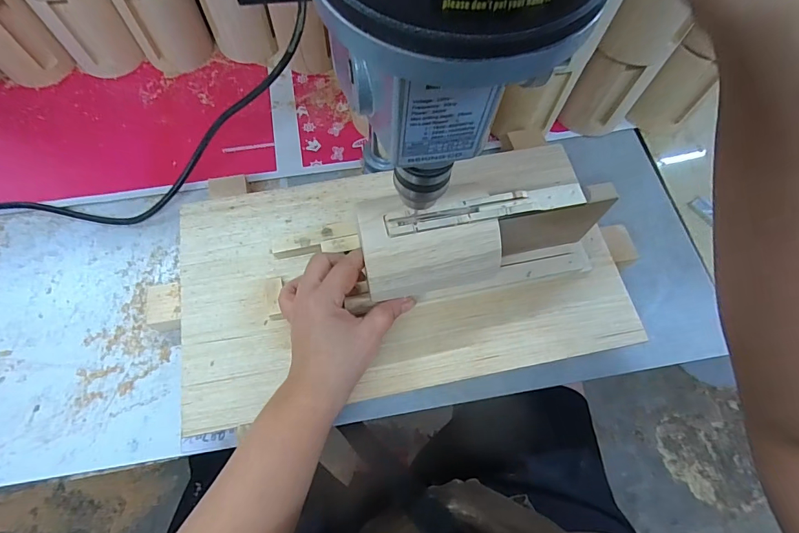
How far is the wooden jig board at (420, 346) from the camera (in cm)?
36.7
